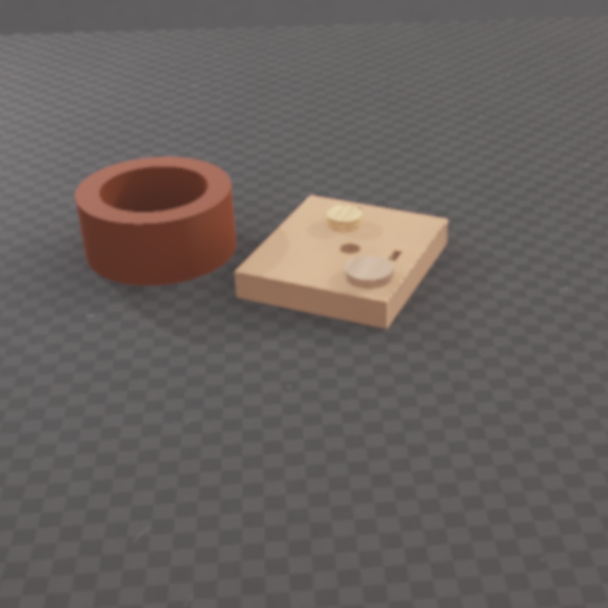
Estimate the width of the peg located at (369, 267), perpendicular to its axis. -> 32 mm
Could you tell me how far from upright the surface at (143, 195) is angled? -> 0°
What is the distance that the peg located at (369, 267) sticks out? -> 7 mm
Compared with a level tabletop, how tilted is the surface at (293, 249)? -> 0°
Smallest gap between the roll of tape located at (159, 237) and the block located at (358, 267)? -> 29 mm
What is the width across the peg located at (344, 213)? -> 25 mm
